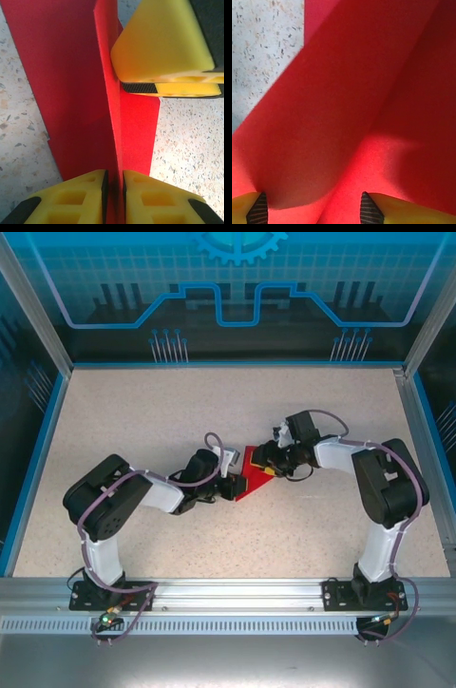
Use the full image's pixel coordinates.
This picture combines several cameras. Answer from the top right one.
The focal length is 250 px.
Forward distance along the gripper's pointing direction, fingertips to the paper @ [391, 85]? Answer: 0.6 in
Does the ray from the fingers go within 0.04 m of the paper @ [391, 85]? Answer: nope
